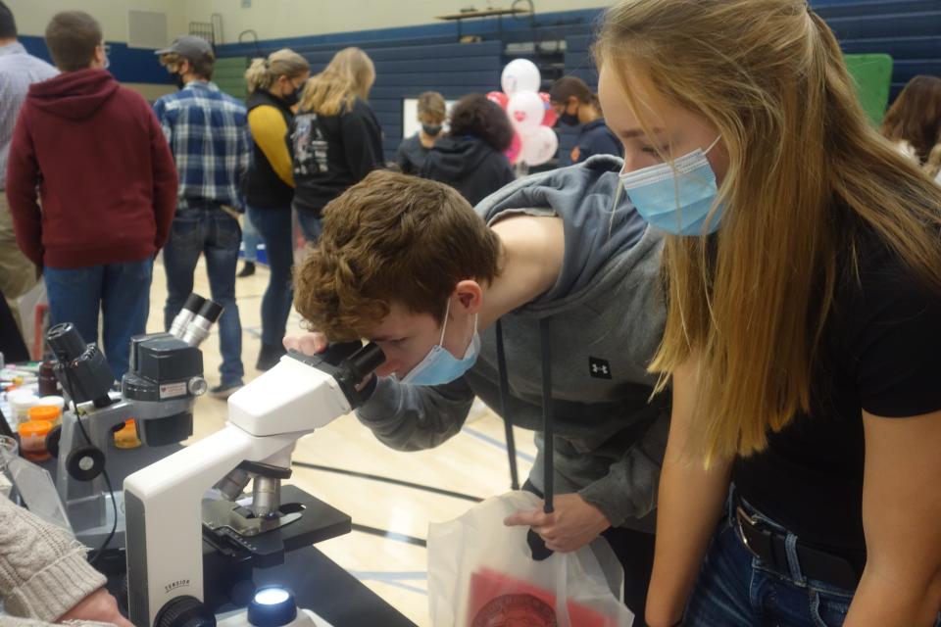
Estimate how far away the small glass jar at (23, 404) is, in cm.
162.1
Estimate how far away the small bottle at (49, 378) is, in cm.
168.8
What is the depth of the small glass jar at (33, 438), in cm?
148.3
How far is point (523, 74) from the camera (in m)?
5.89
